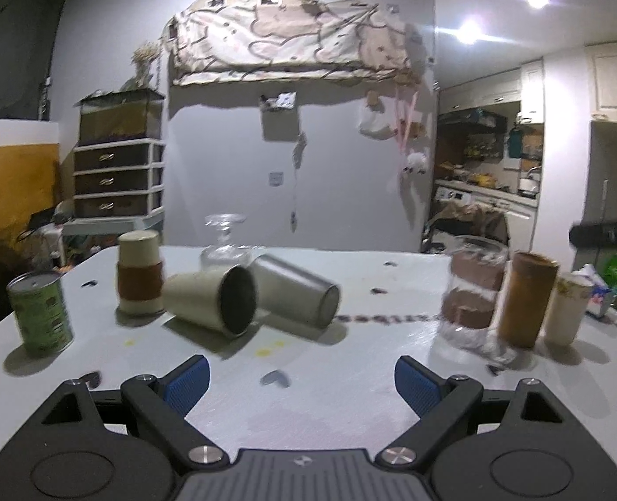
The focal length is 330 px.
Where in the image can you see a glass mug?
(473,290)

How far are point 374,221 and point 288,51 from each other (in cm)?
78.8

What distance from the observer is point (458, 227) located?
1.359m

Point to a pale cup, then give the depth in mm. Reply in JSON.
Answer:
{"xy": [569, 309], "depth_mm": 341}

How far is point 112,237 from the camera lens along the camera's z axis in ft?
3.205

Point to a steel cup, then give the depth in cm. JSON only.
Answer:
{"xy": [296, 290], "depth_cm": 38.4}

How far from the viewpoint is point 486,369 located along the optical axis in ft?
1.030

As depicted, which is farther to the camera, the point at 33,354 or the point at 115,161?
the point at 115,161

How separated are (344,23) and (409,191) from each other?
77.4 cm

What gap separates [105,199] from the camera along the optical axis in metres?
1.004

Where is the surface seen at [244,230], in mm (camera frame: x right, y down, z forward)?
(-260, -83, 1317)

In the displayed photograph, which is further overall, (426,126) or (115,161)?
(426,126)

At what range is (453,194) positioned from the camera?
9.700 ft

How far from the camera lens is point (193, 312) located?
0.349 meters

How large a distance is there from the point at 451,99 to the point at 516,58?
127.5cm

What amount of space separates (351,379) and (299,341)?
0.085m

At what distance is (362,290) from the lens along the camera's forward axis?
0.529 meters

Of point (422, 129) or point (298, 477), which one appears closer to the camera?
point (298, 477)

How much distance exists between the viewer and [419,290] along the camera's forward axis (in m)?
0.545

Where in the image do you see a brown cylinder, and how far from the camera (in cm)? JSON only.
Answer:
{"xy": [526, 299], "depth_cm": 35.2}

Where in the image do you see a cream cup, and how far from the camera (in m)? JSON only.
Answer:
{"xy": [211, 299], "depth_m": 0.329}

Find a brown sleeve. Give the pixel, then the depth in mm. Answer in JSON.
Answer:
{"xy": [139, 273], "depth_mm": 378}

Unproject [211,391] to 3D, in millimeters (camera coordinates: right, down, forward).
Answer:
(-88, 126, 265)
